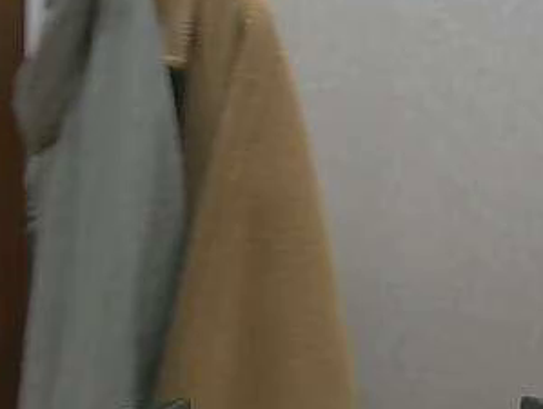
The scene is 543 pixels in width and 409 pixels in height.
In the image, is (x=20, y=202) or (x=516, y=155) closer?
(x=20, y=202)

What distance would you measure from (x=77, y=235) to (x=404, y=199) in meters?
1.686

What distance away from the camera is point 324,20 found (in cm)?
233.7

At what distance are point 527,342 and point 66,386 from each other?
5.415 ft

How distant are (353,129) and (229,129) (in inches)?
71.16

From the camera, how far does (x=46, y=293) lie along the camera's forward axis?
545 millimetres

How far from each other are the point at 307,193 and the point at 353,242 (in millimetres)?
1789

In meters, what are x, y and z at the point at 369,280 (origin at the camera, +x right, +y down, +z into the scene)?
(0.306, 0.238, 2.203)

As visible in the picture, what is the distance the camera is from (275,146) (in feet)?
1.551

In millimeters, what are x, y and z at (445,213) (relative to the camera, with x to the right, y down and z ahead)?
(501, 26, 2027)

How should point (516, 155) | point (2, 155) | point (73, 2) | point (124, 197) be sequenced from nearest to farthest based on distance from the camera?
point (124, 197) → point (73, 2) → point (2, 155) → point (516, 155)

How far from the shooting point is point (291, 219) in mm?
468

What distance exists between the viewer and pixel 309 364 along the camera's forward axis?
457 mm

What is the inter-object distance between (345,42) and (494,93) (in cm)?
54.9

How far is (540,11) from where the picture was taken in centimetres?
184.7

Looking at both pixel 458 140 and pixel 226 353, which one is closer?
pixel 226 353

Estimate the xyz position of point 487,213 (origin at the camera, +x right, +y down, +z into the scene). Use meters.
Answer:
(0.596, 0.025, 1.938)

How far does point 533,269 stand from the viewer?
1.844 metres

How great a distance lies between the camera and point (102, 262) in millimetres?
423

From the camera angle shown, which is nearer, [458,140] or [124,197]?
[124,197]

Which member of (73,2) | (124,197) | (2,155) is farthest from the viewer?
(2,155)

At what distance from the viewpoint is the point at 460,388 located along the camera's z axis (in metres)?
1.982

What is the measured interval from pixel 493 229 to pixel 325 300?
61.49 inches
